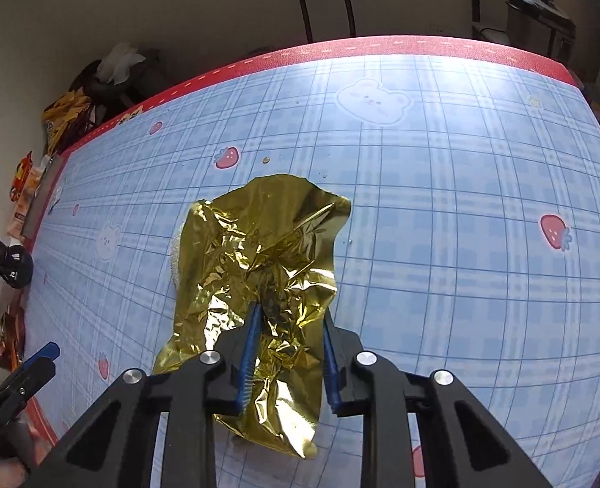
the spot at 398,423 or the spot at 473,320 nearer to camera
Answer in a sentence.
Of the spot at 473,320 and the spot at 398,423, the one nearer the lens is the spot at 398,423.

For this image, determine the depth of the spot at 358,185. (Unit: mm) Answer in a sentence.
The distance from the camera to the spot at 358,185 comes out to 168 millimeters.

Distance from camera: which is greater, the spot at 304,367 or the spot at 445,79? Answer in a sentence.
Ranking the spot at 304,367 and the spot at 445,79 by depth, the farther comes out as the spot at 445,79.

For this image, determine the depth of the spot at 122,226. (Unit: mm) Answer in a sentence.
The distance between the lens and the spot at 122,226 is 248 millimeters.

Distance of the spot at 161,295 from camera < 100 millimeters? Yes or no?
No

